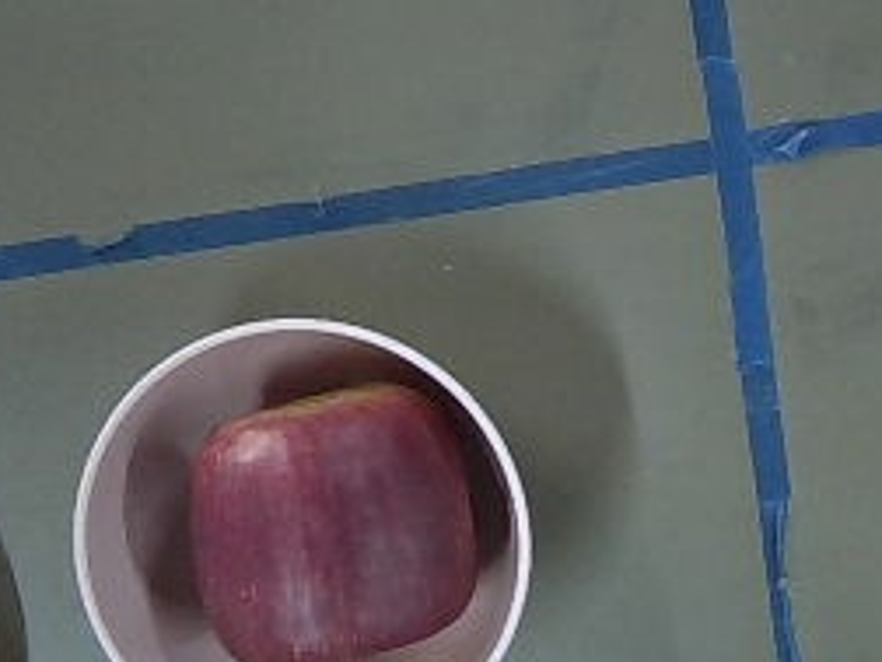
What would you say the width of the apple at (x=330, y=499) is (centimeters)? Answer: approximately 7.1 cm
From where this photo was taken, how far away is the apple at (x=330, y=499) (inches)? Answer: approximately 16.1 in
